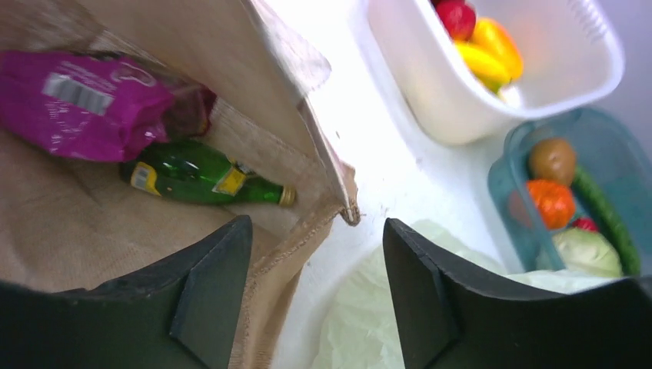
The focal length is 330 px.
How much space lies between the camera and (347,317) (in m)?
0.319

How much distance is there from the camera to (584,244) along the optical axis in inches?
16.74

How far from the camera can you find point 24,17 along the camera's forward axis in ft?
0.872

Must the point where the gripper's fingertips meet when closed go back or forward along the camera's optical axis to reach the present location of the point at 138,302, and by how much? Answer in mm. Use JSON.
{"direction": "back", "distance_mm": 92}

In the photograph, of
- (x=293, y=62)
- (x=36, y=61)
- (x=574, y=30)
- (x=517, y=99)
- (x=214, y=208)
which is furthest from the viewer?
(x=517, y=99)

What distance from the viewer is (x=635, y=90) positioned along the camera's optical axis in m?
0.480

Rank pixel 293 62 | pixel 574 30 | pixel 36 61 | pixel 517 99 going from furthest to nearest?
pixel 517 99 → pixel 574 30 → pixel 36 61 → pixel 293 62

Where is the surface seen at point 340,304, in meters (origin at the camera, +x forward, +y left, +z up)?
(0.331, -0.017, -0.119)

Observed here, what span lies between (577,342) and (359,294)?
1.025ft

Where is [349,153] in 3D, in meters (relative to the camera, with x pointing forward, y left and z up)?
(0.472, -0.037, 0.043)

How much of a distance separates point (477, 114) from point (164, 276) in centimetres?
40.9

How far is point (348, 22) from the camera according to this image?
54.9 cm

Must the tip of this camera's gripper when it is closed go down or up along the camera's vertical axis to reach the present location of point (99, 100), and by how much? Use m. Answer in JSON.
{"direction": "up", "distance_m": 0.086}

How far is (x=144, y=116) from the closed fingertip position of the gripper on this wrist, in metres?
0.211

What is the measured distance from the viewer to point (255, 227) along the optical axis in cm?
39.4

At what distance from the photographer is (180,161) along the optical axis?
34.9 centimetres

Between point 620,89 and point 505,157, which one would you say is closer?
point 505,157

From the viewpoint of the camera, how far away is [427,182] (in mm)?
489

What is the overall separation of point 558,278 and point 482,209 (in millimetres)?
242

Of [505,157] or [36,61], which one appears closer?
[36,61]

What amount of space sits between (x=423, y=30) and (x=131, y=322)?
0.437 meters

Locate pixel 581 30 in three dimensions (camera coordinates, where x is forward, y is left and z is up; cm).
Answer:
(48.1, -37.7, 22.5)

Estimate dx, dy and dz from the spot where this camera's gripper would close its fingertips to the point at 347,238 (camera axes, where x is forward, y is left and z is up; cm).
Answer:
(28.4, -3.4, -5.3)

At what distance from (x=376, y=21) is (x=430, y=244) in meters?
0.500

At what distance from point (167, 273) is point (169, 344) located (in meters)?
0.019

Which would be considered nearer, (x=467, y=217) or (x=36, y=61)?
(x=36, y=61)

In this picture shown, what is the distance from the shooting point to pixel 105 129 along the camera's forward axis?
268mm
